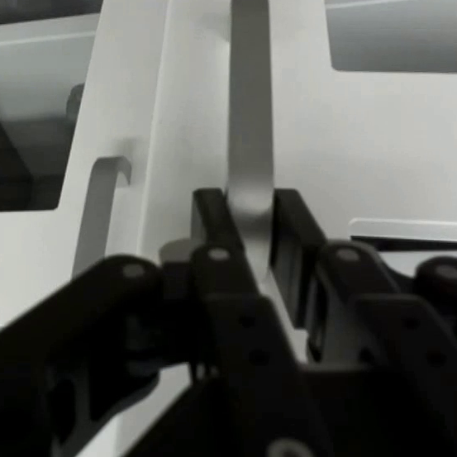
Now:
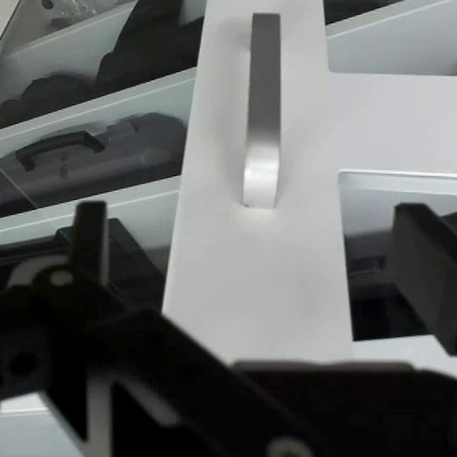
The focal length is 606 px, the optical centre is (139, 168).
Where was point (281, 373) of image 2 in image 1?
on the gripper
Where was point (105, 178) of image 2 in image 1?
out of view
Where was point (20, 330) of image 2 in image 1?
on the gripper
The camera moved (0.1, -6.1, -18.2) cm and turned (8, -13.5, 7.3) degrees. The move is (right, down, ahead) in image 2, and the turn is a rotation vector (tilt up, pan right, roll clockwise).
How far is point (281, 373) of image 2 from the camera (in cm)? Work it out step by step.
In image 1: it moves with the camera, so can't triangulate
Estimated depth: about 9.6 cm
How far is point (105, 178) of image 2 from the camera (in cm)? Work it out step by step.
In image 1: out of view, so can't triangulate
Estimated depth: about 84.6 cm
